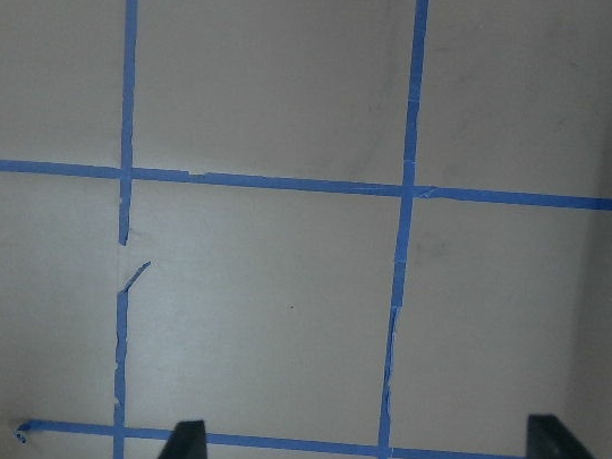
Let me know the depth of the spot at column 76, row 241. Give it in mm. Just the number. 475
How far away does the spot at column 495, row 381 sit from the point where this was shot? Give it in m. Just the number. 0.465
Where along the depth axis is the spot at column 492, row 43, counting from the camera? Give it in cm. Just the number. 43.2
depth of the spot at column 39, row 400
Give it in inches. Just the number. 19.5
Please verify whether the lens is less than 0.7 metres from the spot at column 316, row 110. yes
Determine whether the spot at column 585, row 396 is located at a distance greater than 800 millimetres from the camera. no
